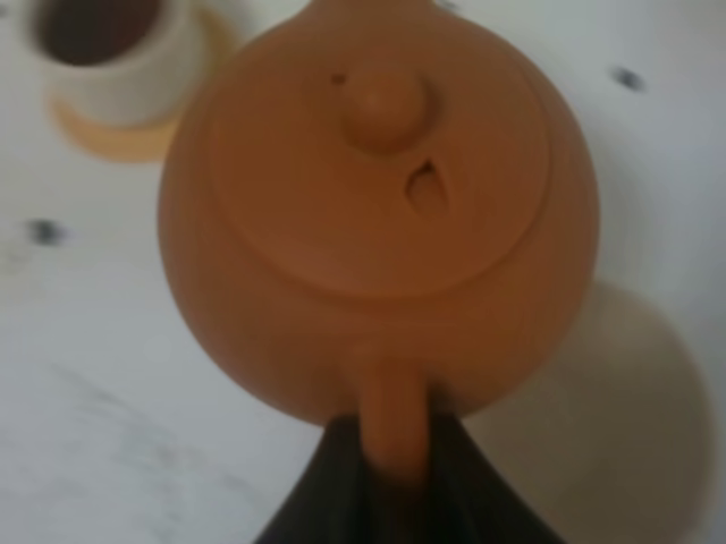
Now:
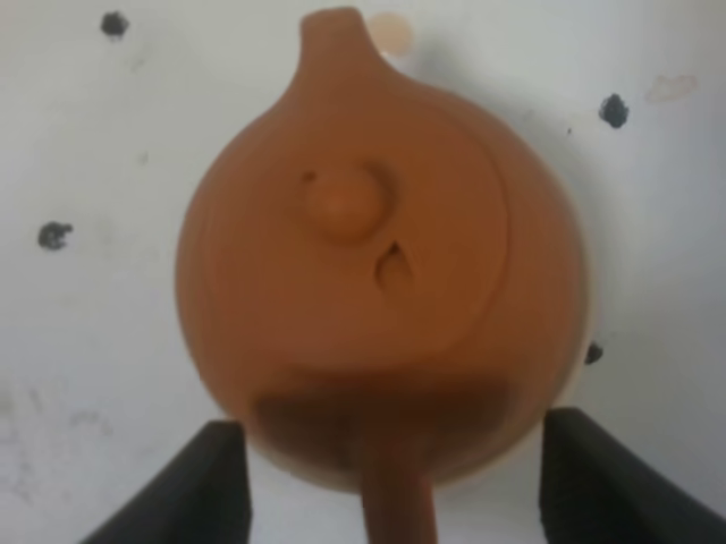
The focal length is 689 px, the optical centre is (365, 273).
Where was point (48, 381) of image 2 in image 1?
[207, 436]
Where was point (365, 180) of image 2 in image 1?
moved
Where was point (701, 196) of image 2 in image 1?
out of view
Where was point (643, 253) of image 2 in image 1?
out of view
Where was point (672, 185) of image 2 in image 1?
out of view
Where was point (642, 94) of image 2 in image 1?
out of view
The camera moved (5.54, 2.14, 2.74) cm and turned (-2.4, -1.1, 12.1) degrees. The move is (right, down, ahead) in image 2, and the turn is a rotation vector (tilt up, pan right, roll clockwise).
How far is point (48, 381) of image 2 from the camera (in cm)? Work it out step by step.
Same point in image 1: (207, 436)
Lens distortion: small
With the camera's turn undone = (207, 436) rotated by (2.4, 1.1, -12.1) degrees = (256, 433)
Parallax in x = 256 - 48 = 208 px
Pixels from centre = 256 - 365 = -109 px
Depth = (focal length × move right - pixels from centre × move ahead) / parallax = (689 × 5.54 - (-109) × 2.74) / 208 = (3817.06 - (-298.66)) / 208 = 4115.72 / 208 = 19.8 cm
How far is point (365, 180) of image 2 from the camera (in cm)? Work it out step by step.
Same point in image 1: it moved, so can't triangulate
Depth ≈ 13.1 cm
